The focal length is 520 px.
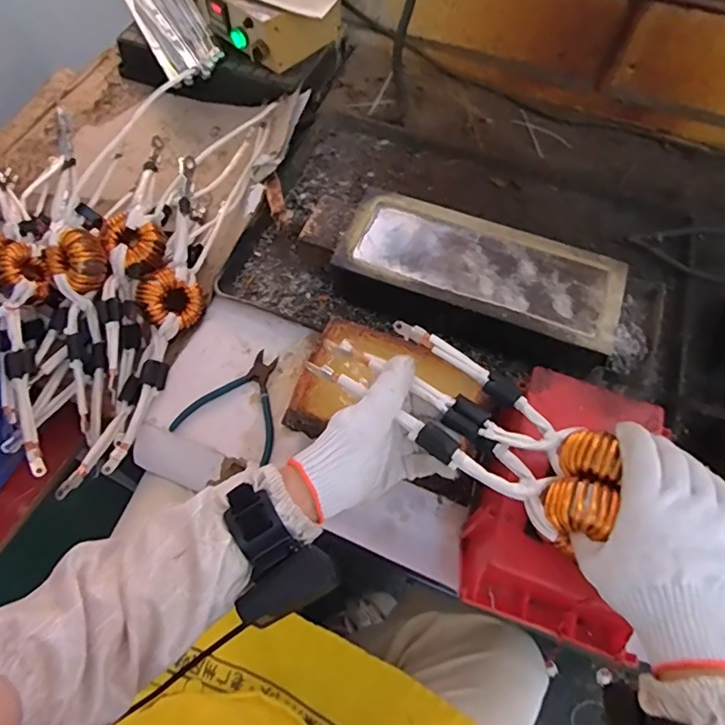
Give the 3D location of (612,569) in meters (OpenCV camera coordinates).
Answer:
(0.170, 0.141, 0.352)

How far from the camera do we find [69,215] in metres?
0.64

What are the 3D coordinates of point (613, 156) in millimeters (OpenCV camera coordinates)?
(447, -367, 920)

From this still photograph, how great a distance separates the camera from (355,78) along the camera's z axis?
0.95 meters

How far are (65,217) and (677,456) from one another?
2.281 ft

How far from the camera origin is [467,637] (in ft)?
1.97

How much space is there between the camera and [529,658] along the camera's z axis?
576mm

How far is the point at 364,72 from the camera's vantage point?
37.61 inches

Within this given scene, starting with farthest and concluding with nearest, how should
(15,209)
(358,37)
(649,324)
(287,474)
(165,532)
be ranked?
(358,37), (15,209), (649,324), (287,474), (165,532)

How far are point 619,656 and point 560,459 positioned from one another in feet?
0.57

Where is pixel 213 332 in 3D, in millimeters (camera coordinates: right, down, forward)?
(-194, -39, 672)

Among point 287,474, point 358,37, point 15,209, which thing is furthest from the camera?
point 358,37

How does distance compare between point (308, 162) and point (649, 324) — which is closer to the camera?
point (649, 324)

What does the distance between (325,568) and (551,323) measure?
15.09 inches

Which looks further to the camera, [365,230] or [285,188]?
[285,188]

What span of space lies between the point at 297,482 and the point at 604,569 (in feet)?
0.74

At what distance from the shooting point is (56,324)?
0.65m

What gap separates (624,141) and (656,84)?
0.10 meters

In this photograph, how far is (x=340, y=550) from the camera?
138.6 cm

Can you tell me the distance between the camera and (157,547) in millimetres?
350

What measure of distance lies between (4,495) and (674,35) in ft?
3.84

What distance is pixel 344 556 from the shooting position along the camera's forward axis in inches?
54.73

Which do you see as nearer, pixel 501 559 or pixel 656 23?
pixel 501 559
